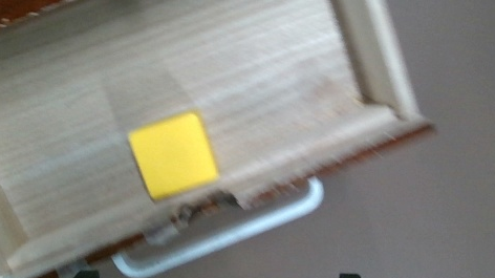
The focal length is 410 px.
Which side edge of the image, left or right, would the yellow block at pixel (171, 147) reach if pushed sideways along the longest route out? right
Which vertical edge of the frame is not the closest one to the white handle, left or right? right
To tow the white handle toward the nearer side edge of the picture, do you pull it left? yes
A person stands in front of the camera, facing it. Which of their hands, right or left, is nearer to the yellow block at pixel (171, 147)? right
